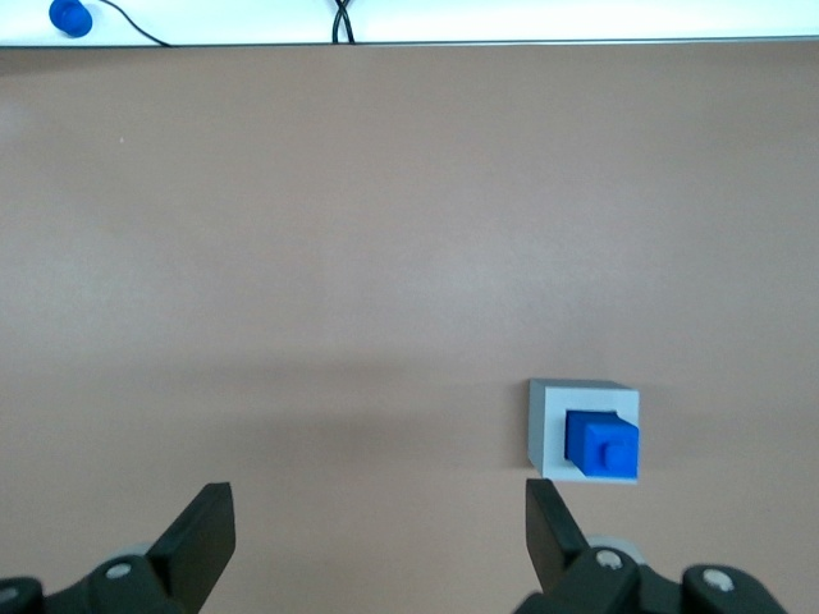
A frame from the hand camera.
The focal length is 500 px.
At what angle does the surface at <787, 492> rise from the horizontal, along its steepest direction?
0°.
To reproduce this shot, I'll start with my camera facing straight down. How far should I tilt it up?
2°.
